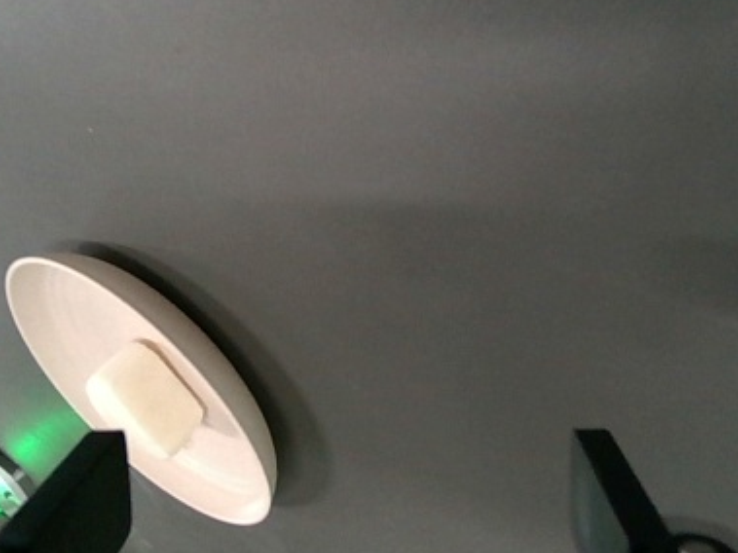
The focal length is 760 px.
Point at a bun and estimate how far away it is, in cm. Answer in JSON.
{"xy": [150, 402], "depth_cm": 40.7}
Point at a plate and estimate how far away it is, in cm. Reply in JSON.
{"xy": [78, 314], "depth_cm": 44.2}
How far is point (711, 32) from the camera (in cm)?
16.5
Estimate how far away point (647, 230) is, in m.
0.204
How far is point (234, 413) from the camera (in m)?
0.359
